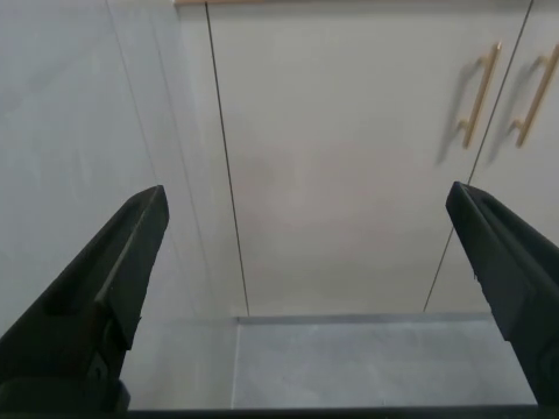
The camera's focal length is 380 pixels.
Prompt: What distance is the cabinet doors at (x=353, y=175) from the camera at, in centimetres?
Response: That's 59.8 cm.

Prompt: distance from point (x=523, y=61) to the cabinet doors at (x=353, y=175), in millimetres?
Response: I get 267 mm.

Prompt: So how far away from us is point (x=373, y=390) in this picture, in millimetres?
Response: 811 mm or so.

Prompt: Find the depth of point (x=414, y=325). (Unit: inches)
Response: Depth: 35.9 in.

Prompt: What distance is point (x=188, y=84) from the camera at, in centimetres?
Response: It's roughly 49.2 cm from the lens.

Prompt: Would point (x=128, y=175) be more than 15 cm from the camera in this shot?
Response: Yes.

